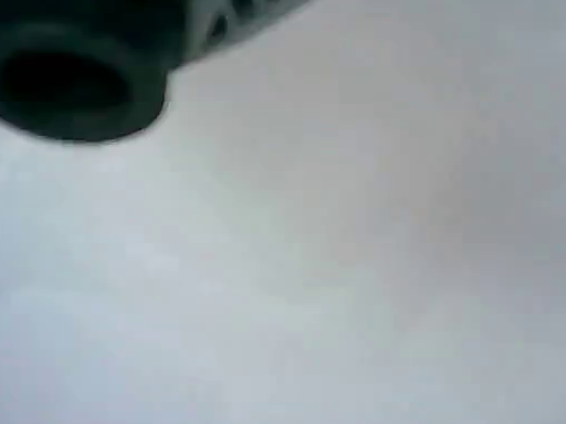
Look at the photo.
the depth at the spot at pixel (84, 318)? 187 mm
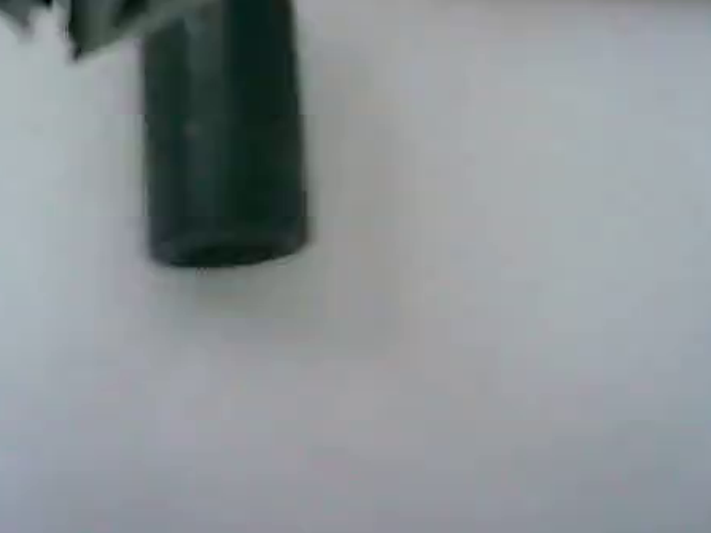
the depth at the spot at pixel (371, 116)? 186 mm
